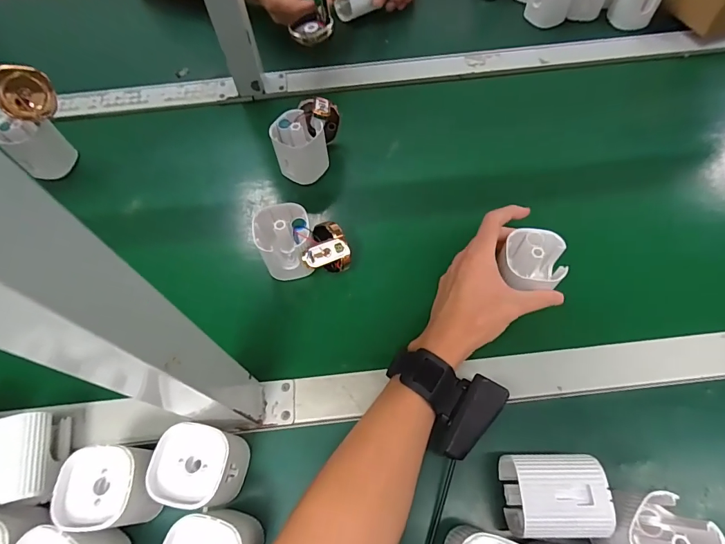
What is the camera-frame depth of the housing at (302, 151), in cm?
48.0
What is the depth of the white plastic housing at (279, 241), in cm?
42.1
